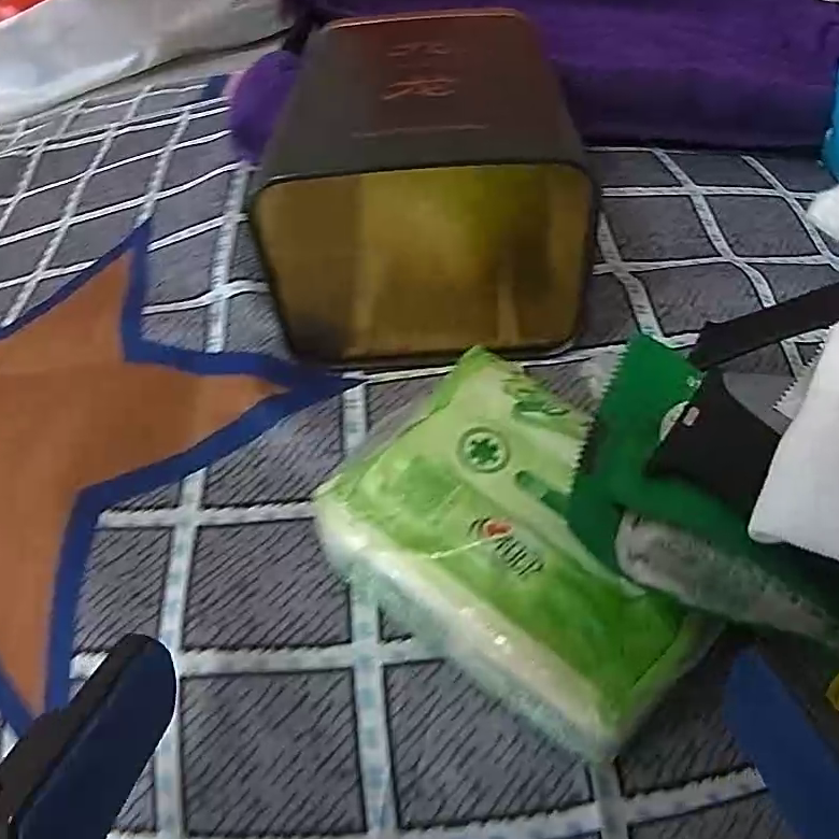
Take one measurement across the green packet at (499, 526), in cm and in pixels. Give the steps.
Real span ≈ 6.8 cm
Opposite edges: (395, 433), (674, 682)
Span in pixels = sqrt((674 - 395)^2 + (682 - 433)^2) = 374 px
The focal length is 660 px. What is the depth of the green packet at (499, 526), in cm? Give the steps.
Distance from the camera = focal length * real span / span in pixels = 660 * 6.8 / 374 = 12.0 cm
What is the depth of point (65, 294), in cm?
20.6
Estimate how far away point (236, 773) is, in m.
0.12
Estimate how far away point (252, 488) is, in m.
0.16
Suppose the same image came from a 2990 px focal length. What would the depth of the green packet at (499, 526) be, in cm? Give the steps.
Distance from the camera = focal length * real span / span in pixels = 2990 * 6.8 / 374 = 54.4 cm
